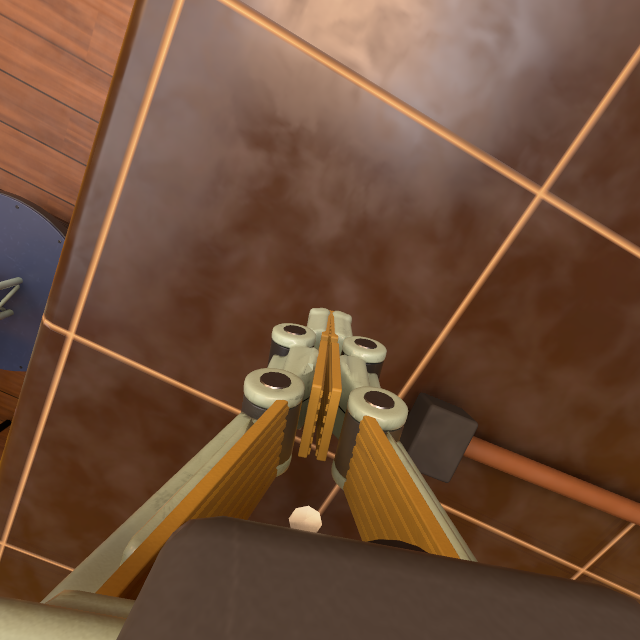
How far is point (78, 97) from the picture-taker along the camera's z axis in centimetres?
105.6

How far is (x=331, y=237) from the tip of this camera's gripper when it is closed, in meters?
0.091

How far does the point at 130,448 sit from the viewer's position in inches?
12.68

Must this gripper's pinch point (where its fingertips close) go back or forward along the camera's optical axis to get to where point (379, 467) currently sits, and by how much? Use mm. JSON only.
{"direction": "back", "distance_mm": 98}

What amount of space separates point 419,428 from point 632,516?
0.207m

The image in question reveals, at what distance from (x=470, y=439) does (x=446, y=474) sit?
32mm

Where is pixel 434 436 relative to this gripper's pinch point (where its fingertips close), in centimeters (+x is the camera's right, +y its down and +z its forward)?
(8.0, 6.8, 6.5)

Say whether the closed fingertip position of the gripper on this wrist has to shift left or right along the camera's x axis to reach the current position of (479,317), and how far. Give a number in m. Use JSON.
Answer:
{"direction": "right", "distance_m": 0.114}

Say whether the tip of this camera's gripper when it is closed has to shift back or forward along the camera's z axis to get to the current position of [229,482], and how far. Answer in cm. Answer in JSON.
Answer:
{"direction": "back", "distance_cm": 11.6}

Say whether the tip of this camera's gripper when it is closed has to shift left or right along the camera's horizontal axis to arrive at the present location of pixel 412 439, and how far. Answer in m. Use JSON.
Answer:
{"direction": "right", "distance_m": 0.065}

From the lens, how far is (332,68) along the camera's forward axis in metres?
0.225

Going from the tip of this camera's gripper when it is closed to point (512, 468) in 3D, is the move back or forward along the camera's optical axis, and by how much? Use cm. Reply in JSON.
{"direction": "forward", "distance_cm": 9.1}

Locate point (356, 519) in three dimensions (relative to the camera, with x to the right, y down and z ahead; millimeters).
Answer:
(11, 62, 117)

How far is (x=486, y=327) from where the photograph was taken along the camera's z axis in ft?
0.907

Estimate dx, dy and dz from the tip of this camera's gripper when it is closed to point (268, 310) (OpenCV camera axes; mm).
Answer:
(-41, -23, 72)

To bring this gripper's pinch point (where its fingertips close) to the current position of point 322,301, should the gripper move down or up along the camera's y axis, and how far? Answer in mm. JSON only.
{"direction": "up", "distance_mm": 29}

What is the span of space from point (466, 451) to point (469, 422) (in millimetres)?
37

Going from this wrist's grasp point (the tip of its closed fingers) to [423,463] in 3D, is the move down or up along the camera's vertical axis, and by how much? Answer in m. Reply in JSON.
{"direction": "down", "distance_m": 0.089}

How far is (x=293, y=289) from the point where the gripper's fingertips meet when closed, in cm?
8.0

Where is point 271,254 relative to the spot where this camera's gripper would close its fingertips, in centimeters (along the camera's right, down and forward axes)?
(-3.7, -6.2, 5.9)
